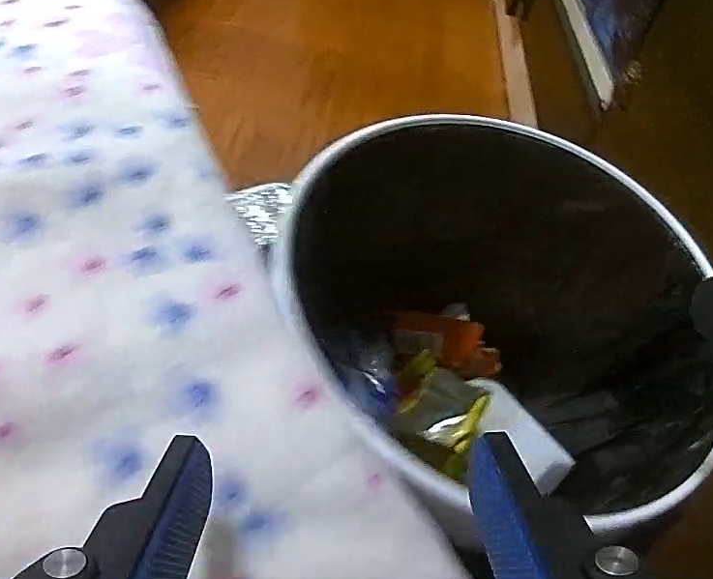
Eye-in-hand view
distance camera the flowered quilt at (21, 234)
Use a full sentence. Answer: The flowered quilt at (21, 234) lies at roughly 16.7 cm from the camera.
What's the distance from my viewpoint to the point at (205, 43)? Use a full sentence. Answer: Measured from the camera, the point at (205, 43) is 111.9 cm away.
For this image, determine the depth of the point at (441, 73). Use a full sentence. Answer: Measured from the camera, the point at (441, 73) is 121.7 cm away.
